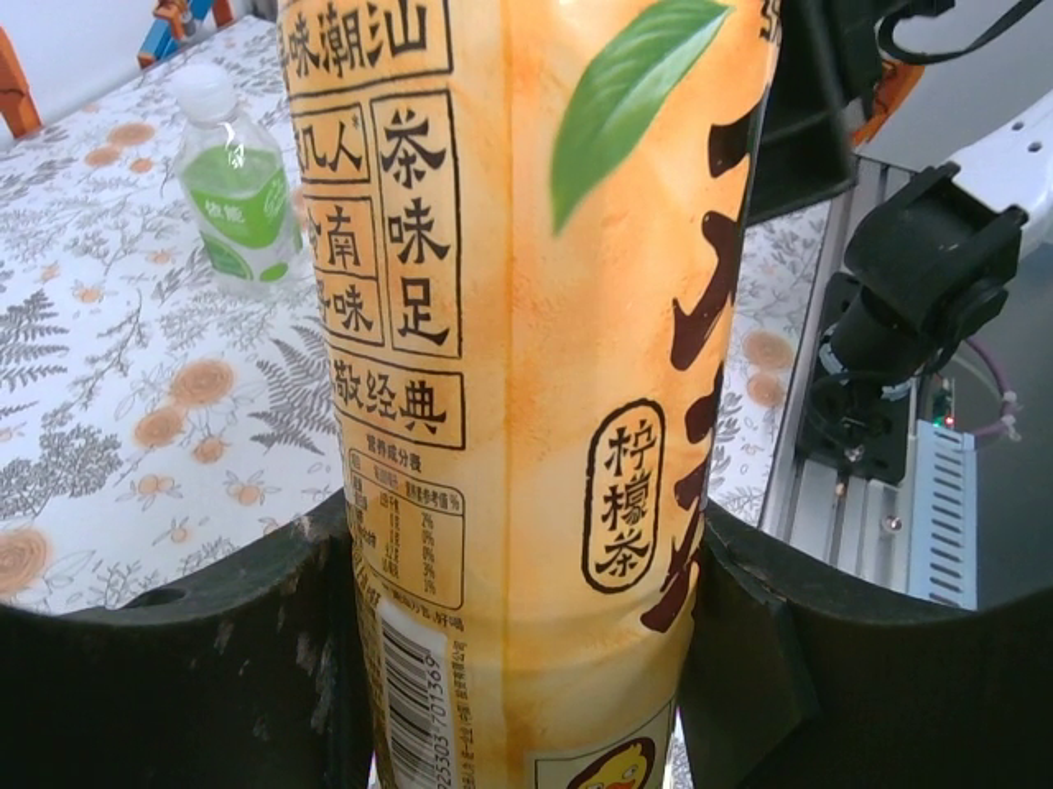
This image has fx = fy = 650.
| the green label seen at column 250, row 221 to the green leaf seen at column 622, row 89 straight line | 41.9 cm. |
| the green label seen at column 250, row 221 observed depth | 42.3 cm. |
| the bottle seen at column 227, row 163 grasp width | 6.5 cm. |
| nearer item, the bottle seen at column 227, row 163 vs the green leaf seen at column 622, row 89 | The green leaf. |
